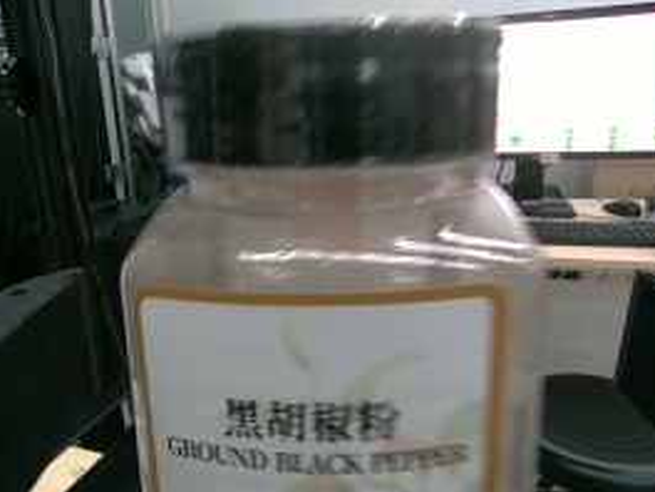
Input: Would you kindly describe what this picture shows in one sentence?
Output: A clear container of ground black pepper with a black lid stands close to the camera, with a monitor, keyboard, mouse and round black seat in the background.
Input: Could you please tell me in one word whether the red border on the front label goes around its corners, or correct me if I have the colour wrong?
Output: Brown
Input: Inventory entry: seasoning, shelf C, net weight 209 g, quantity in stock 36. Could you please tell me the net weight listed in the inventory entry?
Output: The listed net weight is 209 g.
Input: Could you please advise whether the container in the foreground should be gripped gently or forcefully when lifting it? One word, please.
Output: Gently
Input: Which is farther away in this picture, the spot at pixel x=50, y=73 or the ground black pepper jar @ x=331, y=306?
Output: spot at pixel x=50, y=73
